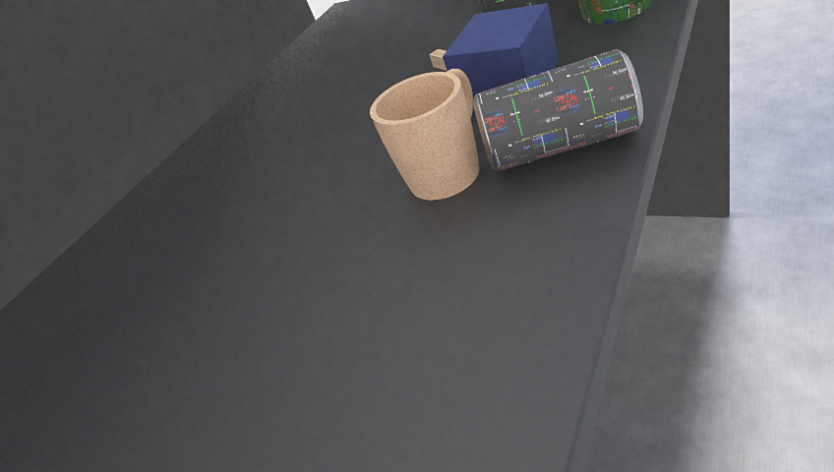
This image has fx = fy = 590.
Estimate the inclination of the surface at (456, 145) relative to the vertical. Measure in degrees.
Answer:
4
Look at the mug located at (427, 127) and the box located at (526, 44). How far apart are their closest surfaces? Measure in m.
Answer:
0.028
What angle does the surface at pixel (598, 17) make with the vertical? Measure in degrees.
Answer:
8
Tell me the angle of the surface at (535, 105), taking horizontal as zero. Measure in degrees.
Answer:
44
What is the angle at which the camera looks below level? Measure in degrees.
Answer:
37
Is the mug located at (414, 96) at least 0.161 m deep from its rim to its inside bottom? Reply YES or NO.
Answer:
NO
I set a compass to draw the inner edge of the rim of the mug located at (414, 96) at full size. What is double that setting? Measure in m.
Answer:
0.067
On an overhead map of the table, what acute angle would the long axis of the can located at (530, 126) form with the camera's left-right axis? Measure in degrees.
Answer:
1
